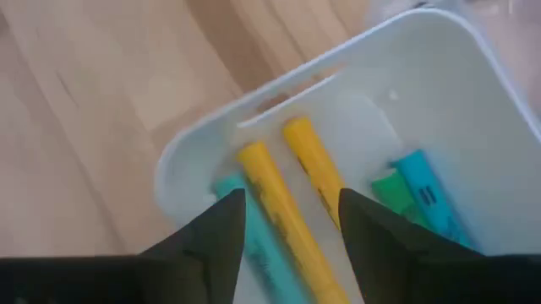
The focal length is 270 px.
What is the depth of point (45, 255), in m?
0.169
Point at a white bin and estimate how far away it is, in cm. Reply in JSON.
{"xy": [399, 93], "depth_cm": 16.0}
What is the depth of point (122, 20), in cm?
18.5
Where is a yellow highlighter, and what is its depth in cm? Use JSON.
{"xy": [276, 199], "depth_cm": 15.6}
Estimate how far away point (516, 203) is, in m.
0.124
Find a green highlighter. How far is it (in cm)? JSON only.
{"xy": [390, 186], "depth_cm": 16.0}
